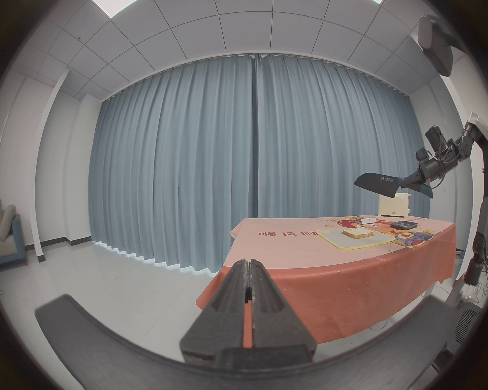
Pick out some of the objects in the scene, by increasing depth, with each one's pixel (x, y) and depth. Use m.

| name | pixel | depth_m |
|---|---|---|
| bread slice | [357, 232] | 0.374 |
| blue curtain | [182, 155] | 1.372 |

